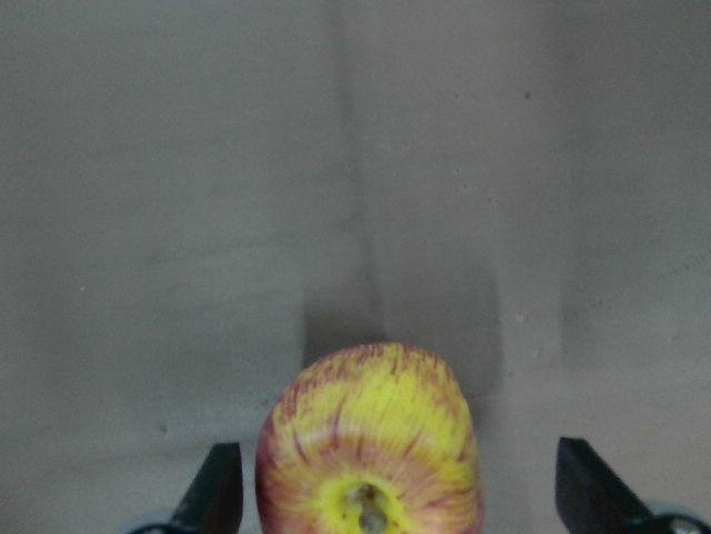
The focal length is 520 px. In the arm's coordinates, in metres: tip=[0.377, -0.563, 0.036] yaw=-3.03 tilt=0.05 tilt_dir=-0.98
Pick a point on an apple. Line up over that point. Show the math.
Apple: pixel (367, 447)
Spot straight below the gripper: (396, 454)
Error right in the picture: about -0.008 m
Error up in the picture: about 0.017 m
Picture right, in the arm's axes = (cos(yaw), sin(yaw)) = (cos(-3.03), sin(-3.03)) = (-0.994, -0.111)
Picture up, in the arm's axes = (-sin(yaw), cos(yaw)) = (0.111, -0.994)
Move = error right * picture right + error up * picture up = -0.008 * (-0.994, -0.111) + 0.017 * (0.111, -0.994) = (0.010, -0.016) m
Goal = tip + move = (0.377, -0.563) + (0.010, -0.016) = (0.387, -0.579) m
Length of the move = sqrt(0.010^2 + (-0.016)^2) = 0.019 m
Already lined up (within 0.02 m)? 0.019 < 0.02, so yes
